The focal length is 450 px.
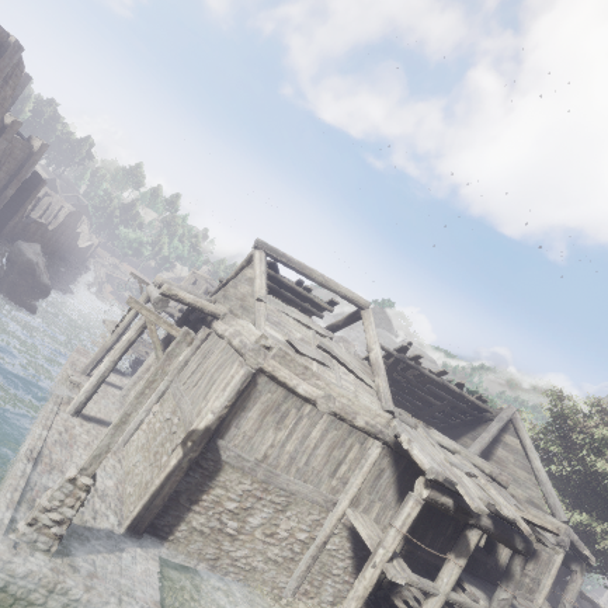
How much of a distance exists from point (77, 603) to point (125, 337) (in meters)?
8.38

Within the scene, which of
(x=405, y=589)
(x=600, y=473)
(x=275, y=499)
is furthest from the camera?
(x=600, y=473)

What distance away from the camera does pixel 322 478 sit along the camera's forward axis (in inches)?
508

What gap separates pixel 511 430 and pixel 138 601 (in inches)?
691

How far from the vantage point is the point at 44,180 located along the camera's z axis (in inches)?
1711

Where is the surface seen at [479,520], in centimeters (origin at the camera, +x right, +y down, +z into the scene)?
(461, 578, 1216)

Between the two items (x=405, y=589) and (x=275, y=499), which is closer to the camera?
(x=275, y=499)

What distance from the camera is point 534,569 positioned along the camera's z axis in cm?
1675

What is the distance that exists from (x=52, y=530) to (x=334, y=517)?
7727 mm

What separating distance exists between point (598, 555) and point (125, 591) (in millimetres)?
23824

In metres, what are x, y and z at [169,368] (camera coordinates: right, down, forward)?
(-2.78, 1.34, 8.97)

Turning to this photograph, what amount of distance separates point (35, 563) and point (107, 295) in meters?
65.4

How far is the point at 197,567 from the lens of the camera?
12.0m

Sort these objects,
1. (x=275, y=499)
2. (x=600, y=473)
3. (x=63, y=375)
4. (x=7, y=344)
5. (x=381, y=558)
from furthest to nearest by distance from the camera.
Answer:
(x=600, y=473), (x=7, y=344), (x=63, y=375), (x=275, y=499), (x=381, y=558)

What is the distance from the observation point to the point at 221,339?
14297mm

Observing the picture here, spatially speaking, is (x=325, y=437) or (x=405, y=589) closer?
(x=325, y=437)

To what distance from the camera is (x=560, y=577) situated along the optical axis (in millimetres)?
23925

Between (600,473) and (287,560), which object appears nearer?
(287,560)

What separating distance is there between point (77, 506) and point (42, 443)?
13.1 ft

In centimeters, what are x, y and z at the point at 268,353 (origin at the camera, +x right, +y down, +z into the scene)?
(-99, 135, 1201)

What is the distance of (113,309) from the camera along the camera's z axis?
195 feet

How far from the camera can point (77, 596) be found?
26.3ft

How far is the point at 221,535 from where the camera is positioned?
38.8ft
